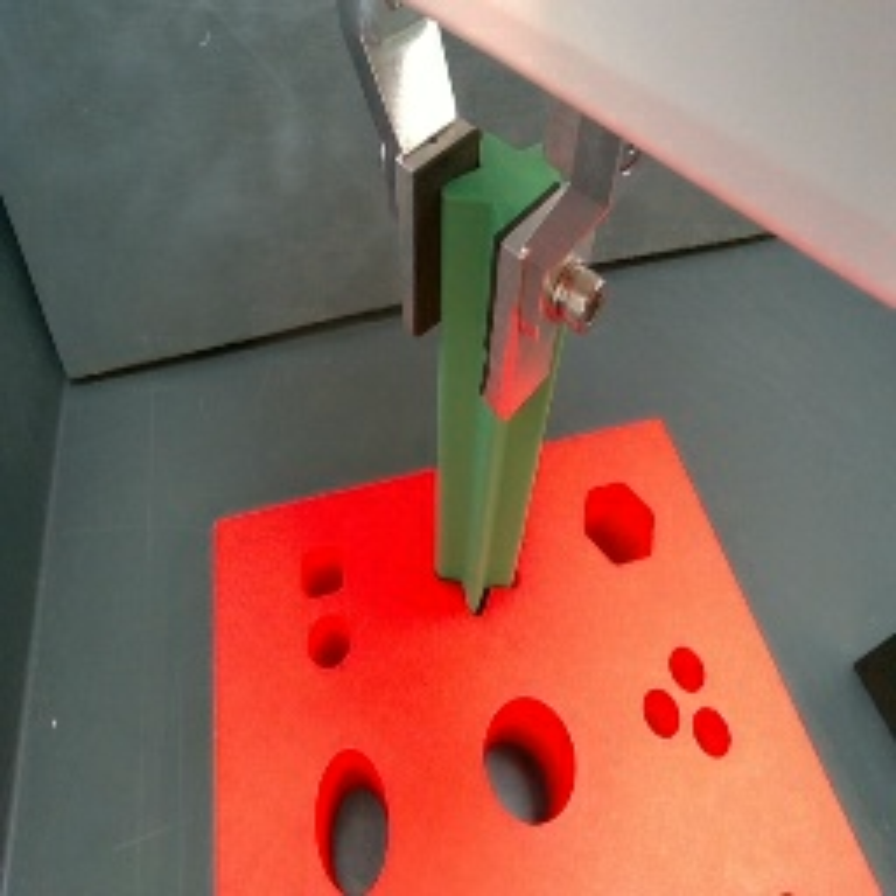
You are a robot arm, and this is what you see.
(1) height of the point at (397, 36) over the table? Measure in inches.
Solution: 8.5 inches
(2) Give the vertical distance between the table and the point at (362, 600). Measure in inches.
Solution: 1.9 inches
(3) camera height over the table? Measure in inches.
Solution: 10.7 inches
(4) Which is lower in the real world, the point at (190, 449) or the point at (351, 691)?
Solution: the point at (190, 449)
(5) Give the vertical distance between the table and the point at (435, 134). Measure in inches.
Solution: 7.9 inches
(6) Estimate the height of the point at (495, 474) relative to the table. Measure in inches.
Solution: 4.9 inches
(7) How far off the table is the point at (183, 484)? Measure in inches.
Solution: 0.0 inches
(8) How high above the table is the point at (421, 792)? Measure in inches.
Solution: 1.9 inches
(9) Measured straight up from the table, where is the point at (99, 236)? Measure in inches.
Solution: 2.1 inches
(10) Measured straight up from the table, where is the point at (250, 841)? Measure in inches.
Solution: 1.9 inches
